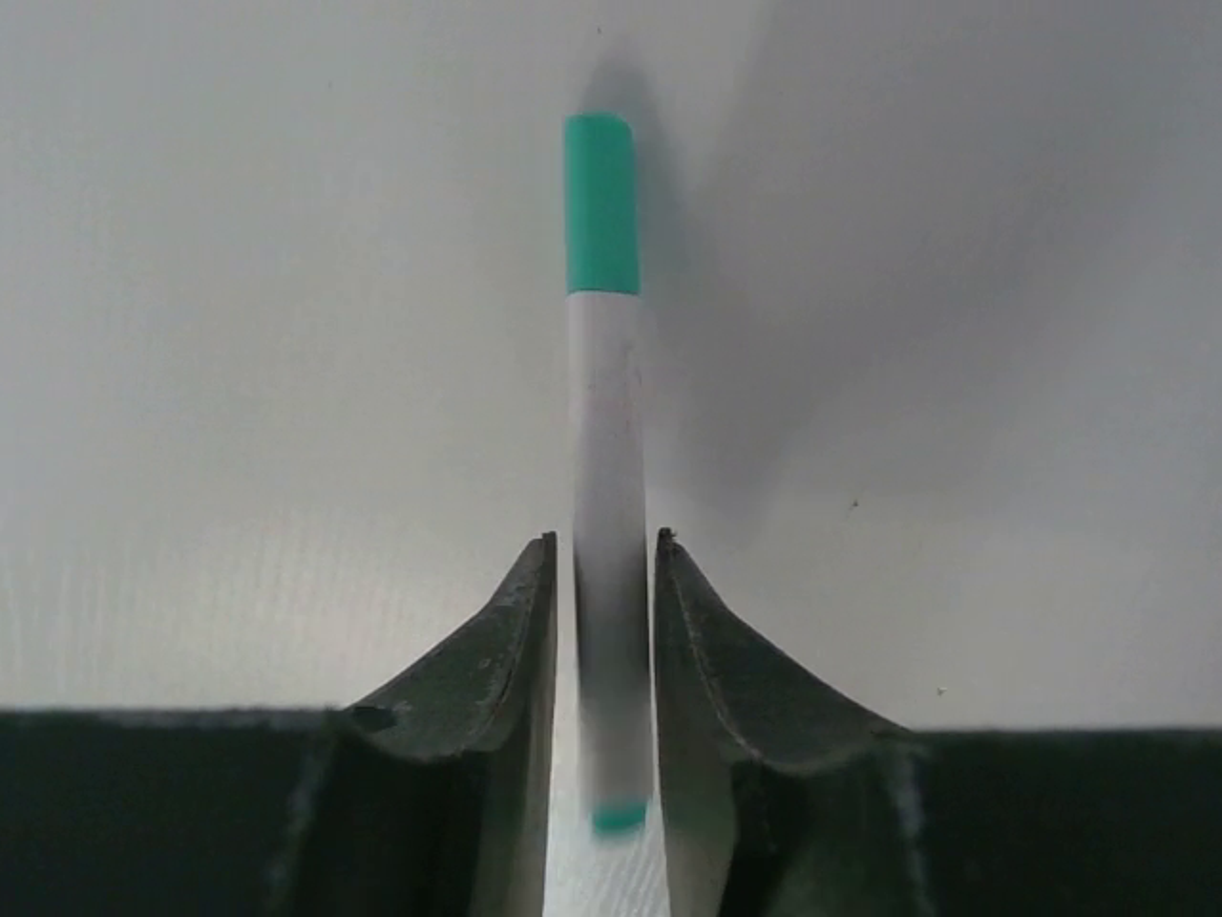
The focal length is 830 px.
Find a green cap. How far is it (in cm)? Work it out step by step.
Pixel: (602, 214)
Edges: (597, 113), (603, 290)
Size in pixels = √((603 - 597)² + (290 - 113)²) = 177 px
Physical size ≈ 3.0 cm
Distance = focal length · physical size / size in pixels = 830 · 3.0 / 177 = 14.1 cm
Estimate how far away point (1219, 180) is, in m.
0.132
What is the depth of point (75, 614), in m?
0.205
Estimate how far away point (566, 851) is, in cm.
19.8
